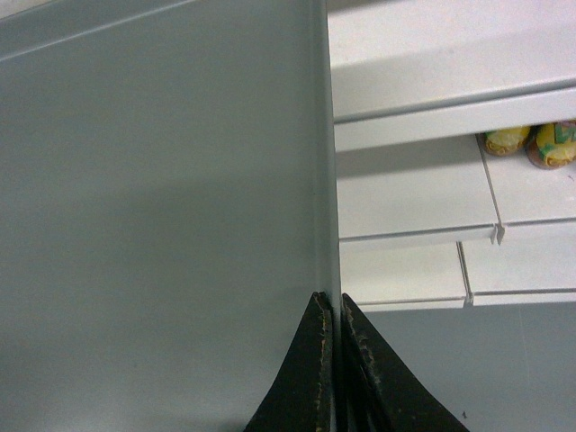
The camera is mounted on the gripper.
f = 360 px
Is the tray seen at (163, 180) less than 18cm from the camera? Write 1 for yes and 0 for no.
1

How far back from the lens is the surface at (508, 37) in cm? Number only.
30.6

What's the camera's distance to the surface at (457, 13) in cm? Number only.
32.9

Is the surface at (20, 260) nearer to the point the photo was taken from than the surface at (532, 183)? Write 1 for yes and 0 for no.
1

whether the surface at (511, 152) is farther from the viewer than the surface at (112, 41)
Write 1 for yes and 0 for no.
1

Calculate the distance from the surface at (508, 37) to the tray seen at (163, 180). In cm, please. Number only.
31.9

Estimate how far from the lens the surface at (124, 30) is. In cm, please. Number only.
18.4

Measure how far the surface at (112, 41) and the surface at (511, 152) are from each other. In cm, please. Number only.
56.0

